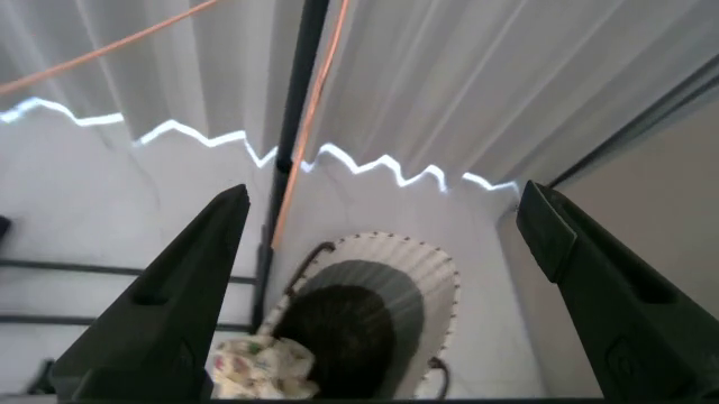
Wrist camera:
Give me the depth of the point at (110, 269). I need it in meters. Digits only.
1.01

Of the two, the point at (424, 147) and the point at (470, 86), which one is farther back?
point at (424, 147)

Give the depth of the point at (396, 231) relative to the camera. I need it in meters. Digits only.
1.37

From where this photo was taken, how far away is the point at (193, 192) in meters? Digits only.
1.20

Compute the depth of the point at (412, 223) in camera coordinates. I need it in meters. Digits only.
1.40

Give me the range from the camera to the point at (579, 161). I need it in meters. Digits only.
1.39

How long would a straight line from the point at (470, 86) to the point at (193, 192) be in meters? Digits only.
0.95

